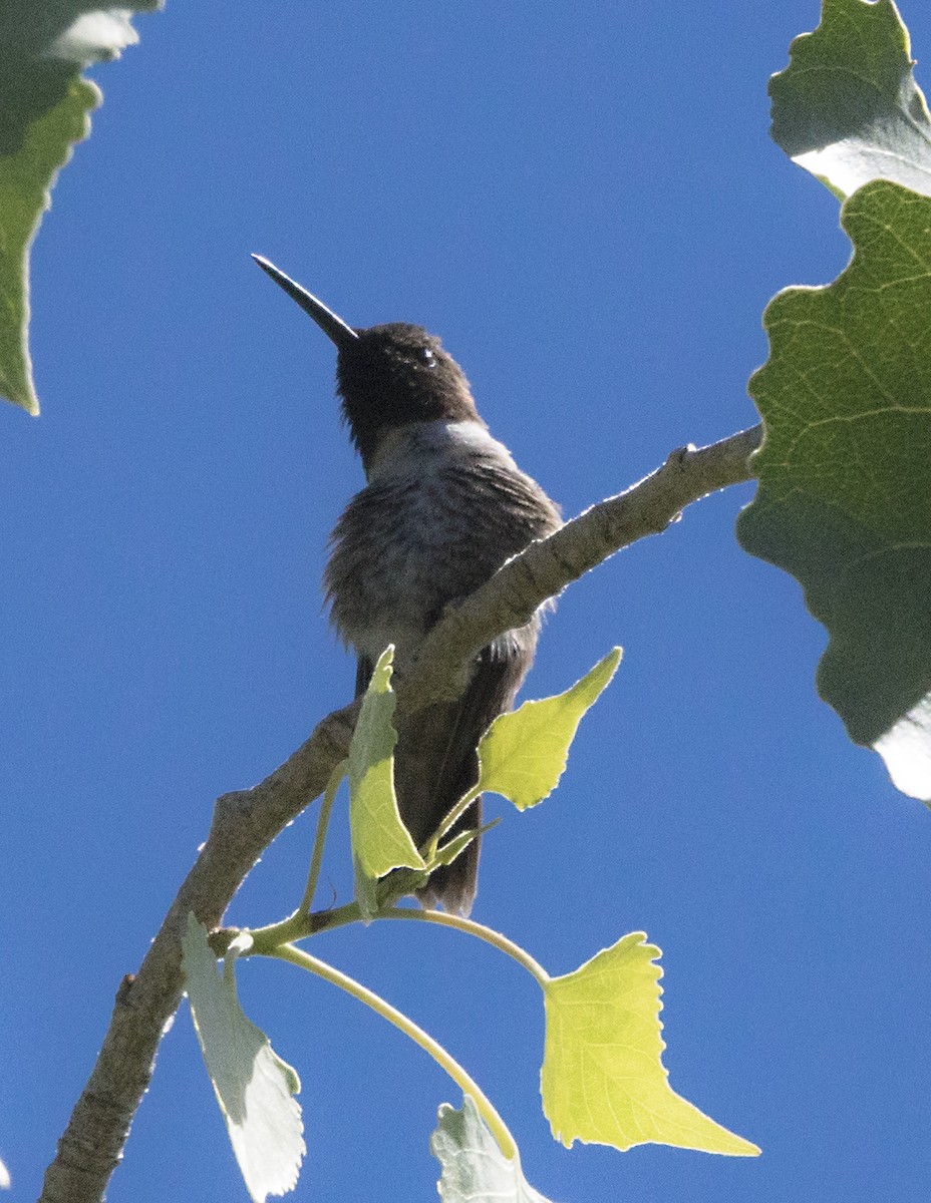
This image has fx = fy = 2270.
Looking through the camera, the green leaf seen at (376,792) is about 26.5 cm away.
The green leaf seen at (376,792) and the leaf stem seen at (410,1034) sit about 4.1 cm from each other.
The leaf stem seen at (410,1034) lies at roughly 28.9 cm from the camera.
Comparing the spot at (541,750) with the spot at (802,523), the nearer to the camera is the spot at (802,523).
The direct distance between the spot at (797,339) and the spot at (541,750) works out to 7.6 cm.
